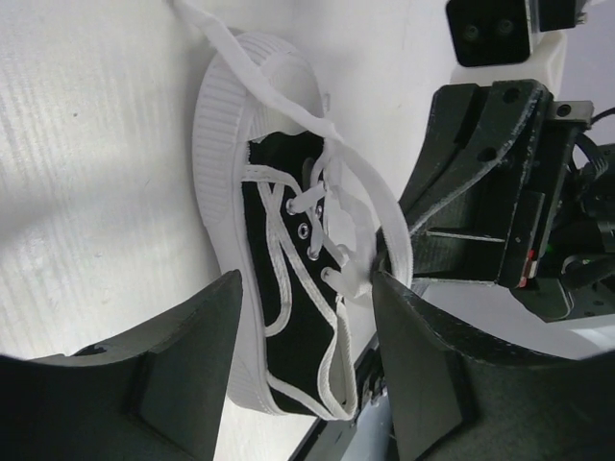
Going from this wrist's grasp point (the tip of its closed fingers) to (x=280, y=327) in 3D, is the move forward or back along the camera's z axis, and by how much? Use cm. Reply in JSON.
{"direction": "forward", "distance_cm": 6.6}

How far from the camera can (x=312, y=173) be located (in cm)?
22.4

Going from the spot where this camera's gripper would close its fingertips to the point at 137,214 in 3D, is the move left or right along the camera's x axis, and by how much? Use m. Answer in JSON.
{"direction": "left", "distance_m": 0.080}

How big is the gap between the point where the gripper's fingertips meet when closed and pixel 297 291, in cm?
6.0

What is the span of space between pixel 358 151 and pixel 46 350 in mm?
305

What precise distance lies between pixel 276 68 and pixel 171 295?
13.2 centimetres

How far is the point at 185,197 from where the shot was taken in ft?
0.658

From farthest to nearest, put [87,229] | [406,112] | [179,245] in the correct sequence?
[406,112] > [179,245] > [87,229]

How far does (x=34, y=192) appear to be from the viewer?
13.8 cm

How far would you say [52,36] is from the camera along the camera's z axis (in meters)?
0.131

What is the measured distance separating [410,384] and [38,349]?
0.149 m

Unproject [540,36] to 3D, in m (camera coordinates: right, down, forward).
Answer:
(0.121, -0.105, 0.195)

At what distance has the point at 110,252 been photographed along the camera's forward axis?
0.170 meters

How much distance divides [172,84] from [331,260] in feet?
0.402

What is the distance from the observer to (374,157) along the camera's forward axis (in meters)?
0.419

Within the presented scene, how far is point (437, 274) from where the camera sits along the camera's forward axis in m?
0.180

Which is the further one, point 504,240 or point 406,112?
point 406,112

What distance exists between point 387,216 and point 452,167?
0.048m

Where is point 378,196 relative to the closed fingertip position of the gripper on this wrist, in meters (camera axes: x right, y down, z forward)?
(0.030, -0.034, 0.010)

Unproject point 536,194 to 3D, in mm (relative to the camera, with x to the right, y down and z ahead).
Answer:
(110, -20, 181)

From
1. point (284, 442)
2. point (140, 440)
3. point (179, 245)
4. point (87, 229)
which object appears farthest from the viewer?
point (284, 442)

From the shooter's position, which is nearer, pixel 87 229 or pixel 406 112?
pixel 87 229

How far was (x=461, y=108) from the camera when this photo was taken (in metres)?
0.193

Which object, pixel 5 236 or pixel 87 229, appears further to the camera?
pixel 87 229

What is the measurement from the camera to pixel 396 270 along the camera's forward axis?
15.4cm

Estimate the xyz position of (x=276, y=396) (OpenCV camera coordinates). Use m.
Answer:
(-0.022, 0.105, 0.246)

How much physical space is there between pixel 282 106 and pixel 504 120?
106mm
